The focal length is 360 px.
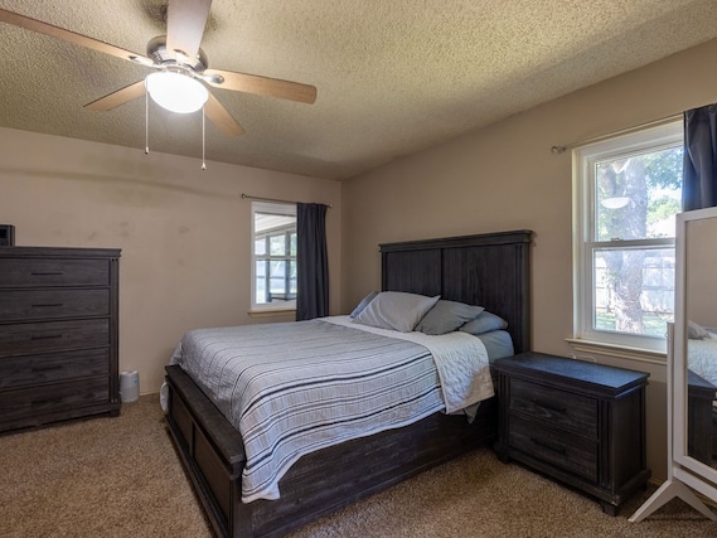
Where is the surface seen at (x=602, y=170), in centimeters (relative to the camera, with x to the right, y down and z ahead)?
(163, -66, 252)

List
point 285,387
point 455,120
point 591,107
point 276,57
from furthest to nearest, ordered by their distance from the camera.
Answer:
point 455,120, point 591,107, point 276,57, point 285,387

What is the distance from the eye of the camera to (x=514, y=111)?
2.83m

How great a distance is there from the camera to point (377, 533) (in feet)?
5.70

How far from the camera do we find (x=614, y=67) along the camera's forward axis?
224 cm

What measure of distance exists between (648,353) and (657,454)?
59 cm

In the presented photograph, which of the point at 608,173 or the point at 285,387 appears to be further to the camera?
the point at 608,173

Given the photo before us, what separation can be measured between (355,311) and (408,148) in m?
1.70

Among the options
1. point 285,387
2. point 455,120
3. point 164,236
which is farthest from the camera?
point 164,236

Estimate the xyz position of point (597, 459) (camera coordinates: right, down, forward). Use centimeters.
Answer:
(125, 100, 196)

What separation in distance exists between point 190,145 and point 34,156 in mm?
1282

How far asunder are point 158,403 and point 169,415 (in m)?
0.71

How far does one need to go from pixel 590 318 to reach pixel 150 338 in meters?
3.81

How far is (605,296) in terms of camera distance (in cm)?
248

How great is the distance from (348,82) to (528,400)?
2.29 metres

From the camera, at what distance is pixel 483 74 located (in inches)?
90.5

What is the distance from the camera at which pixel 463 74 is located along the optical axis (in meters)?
2.29

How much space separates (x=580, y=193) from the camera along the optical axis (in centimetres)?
257

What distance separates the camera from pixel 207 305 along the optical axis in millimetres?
3897

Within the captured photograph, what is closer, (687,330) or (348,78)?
(687,330)

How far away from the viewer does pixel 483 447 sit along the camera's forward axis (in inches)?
101

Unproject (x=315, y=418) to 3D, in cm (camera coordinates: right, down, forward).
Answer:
(-21, 72, 173)
